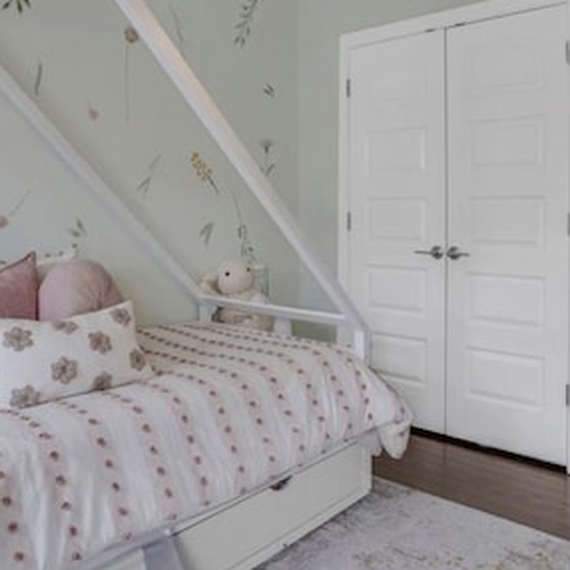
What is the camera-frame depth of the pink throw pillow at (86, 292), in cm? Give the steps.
Edge pixels: (38, 316), (122, 294)
Physical size across the view ≈ 28.7 cm
Size in pixels = √((122 - 38)² + (316 - 294)²) = 87 px
Focal length ≈ 590 px
Depth = focal length × physical size / size in pixels = 590 × 28.7 / 87 = 194.6 cm
